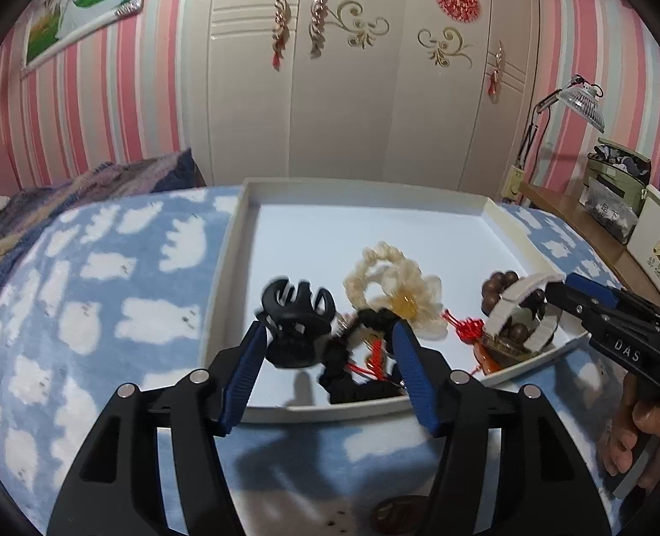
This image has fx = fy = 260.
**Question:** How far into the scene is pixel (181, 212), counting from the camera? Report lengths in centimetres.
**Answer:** 28.0

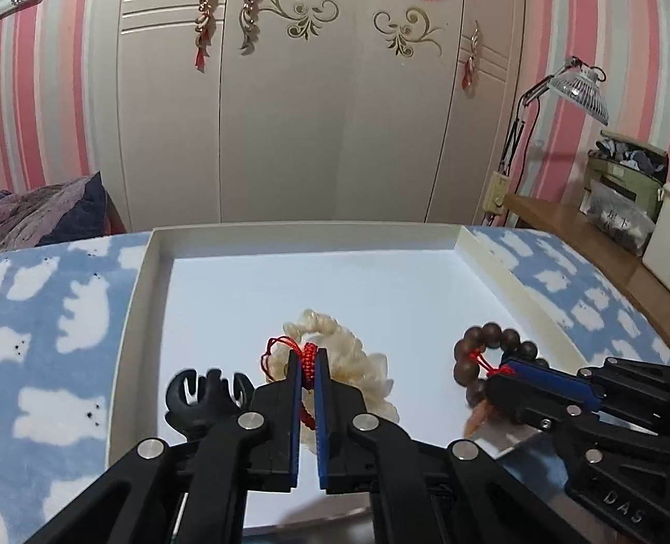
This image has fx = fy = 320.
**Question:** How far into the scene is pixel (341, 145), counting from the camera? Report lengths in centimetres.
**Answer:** 97.7

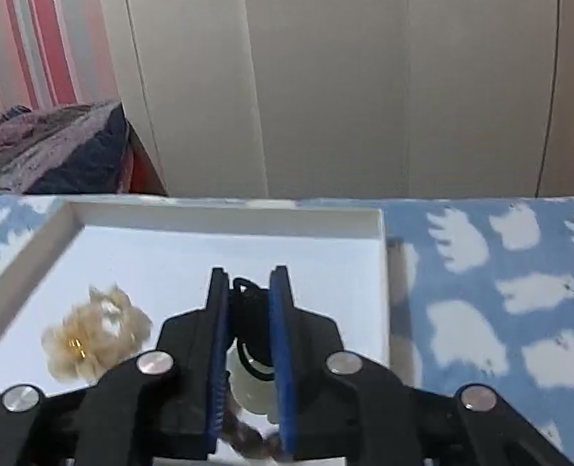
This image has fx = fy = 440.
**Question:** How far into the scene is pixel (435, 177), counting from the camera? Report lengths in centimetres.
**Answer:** 110.6

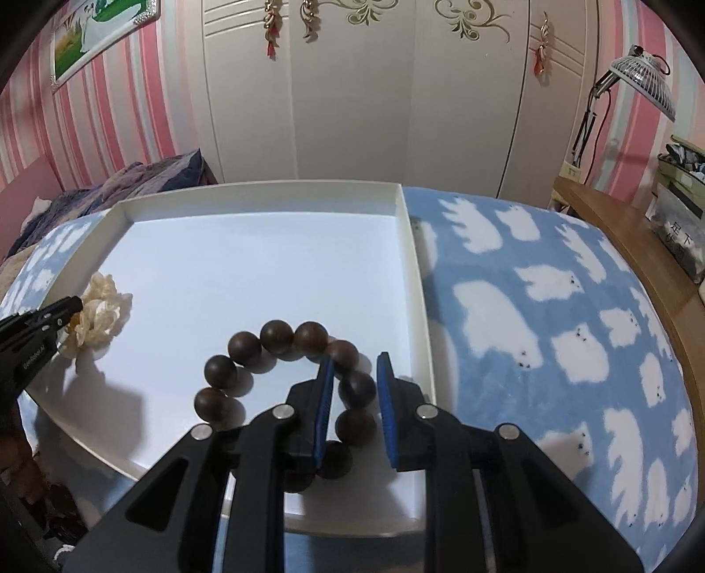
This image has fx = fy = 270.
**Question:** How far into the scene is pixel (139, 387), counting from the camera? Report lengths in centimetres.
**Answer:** 12.4

